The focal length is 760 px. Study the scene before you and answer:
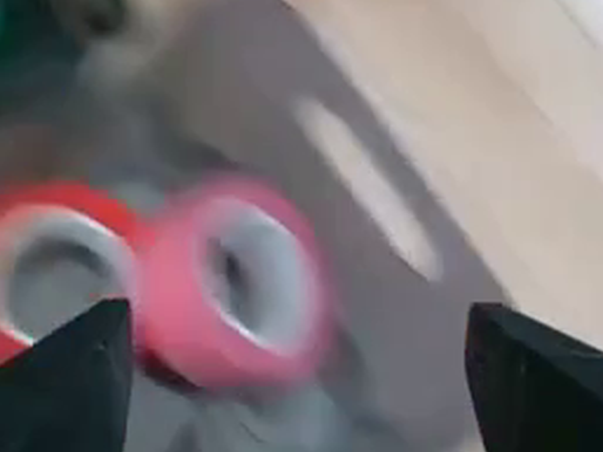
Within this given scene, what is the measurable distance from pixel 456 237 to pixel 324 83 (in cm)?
7.9

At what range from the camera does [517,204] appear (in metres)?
0.312

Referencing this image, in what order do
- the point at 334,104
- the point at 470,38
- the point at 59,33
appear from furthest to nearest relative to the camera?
the point at 470,38 > the point at 334,104 > the point at 59,33

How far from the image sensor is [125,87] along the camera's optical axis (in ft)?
0.918

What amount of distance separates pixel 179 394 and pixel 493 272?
12.9 cm

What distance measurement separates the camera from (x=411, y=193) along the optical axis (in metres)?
0.300

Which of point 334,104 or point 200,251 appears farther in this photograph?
point 334,104

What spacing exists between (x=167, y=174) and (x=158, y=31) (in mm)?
60

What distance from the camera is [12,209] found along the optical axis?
0.736 ft

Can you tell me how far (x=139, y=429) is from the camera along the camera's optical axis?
0.244m

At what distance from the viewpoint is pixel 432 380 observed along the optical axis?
27.8 cm

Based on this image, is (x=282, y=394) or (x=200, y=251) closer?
(x=200, y=251)

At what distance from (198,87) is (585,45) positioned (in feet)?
0.585

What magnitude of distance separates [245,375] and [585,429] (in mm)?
152

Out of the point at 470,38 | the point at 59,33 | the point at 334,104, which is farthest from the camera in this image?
the point at 470,38

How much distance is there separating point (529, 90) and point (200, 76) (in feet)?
0.464

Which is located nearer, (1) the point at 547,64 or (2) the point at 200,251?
(2) the point at 200,251

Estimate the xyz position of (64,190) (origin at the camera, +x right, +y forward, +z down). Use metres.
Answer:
(-0.074, 0.232, -0.011)

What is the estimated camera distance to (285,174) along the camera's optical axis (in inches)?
11.33

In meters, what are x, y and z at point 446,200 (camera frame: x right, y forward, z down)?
(0.056, 0.304, -0.010)

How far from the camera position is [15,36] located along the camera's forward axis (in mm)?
270

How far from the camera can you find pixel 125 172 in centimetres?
27.0

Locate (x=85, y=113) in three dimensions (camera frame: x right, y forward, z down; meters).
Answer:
(-0.079, 0.272, -0.041)
